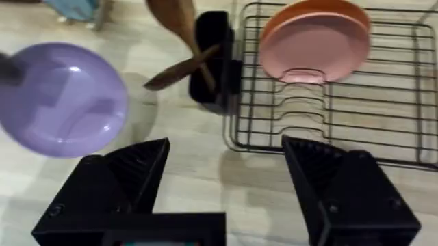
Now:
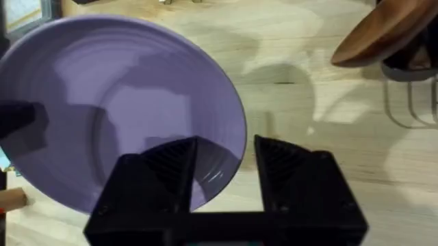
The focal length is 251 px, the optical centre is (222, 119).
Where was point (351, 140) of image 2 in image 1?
[186, 149]
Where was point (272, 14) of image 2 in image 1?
[149, 54]
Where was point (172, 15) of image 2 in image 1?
[70, 33]
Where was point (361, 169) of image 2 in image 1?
[190, 169]
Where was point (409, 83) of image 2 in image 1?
[223, 116]
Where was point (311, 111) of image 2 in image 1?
[163, 126]
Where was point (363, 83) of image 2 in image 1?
[198, 112]
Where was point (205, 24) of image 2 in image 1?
[97, 48]
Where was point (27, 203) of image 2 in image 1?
out of view
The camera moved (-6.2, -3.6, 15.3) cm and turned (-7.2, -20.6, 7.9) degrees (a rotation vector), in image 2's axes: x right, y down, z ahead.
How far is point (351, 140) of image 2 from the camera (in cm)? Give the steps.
In image 1: (186, 149)
Lens distortion: small
Corrected for the turn = (186, 149) rotated by (7.2, 20.6, -7.9) degrees = (279, 116)
Parallax in x = 279 - 351 = -72 px
Pixels from centre = 279 - 222 = 57 px
Depth = (focal length * move right - pixels from centre * move ahead) / parallax = (251 * (-6.2) - 57 * 15.3) / (-72) = (-1556.2 - 872.1) / (-72) = -2428.3 / (-72) = 33.7 cm
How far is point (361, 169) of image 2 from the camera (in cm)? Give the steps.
In image 1: (190, 169)
Lens distortion: small
Corrected for the turn = (190, 169) rotated by (7.2, 20.6, -7.9) degrees = (286, 135)
Parallax in x = 286 - 361 = -75 px
Pixels from centre = 286 - 222 = 64 px
Depth = (focal length * move right - pixels from centre * move ahead) / parallax = (251 * (-6.2) - 64 * 15.3) / (-75) = (-1556.2 - 979.2) / (-75) = -2535.4 / (-75) = 33.8 cm
